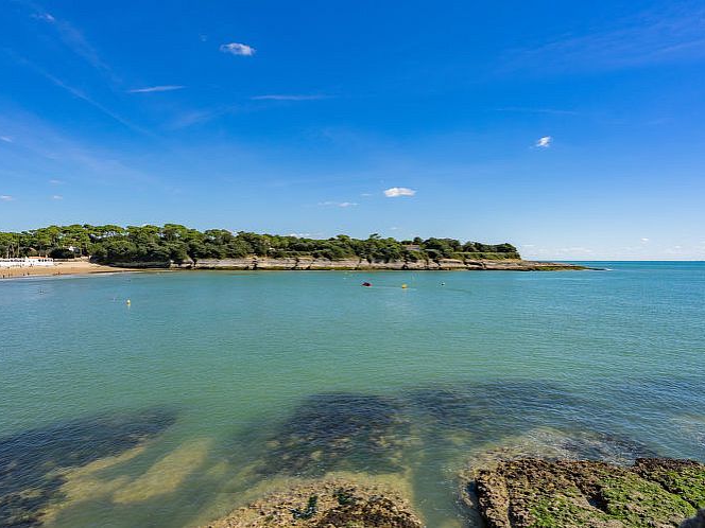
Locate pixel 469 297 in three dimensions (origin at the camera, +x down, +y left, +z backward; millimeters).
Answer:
(4574, -15796, -52401)

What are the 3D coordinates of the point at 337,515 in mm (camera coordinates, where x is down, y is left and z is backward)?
(5073, 302, -7884)

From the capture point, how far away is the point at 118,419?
43.3ft

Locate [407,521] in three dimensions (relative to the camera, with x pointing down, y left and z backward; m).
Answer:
(5.10, -1.09, -7.74)

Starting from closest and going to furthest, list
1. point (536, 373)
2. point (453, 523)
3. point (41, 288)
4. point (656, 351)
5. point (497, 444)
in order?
point (453, 523)
point (497, 444)
point (536, 373)
point (656, 351)
point (41, 288)

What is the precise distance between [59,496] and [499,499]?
9.66 meters

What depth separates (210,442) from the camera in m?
11.5

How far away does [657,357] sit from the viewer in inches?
830

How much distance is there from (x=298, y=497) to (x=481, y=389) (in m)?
9.63

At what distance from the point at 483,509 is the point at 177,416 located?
33.4 feet

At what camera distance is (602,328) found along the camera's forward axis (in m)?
30.5

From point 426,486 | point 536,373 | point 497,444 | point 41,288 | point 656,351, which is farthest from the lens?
point 41,288

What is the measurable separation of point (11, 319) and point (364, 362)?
99.7 feet

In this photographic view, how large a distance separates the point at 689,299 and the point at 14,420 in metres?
67.9

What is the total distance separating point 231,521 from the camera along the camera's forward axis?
7.85 m

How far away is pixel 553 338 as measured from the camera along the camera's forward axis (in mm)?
26101

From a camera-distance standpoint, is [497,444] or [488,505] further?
[497,444]

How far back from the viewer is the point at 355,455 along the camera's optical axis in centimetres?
1049

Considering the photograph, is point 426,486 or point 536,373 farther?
point 536,373

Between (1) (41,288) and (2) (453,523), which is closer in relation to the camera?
(2) (453,523)

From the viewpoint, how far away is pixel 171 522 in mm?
7958

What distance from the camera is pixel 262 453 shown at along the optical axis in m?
10.7

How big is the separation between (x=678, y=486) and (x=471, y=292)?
5269cm
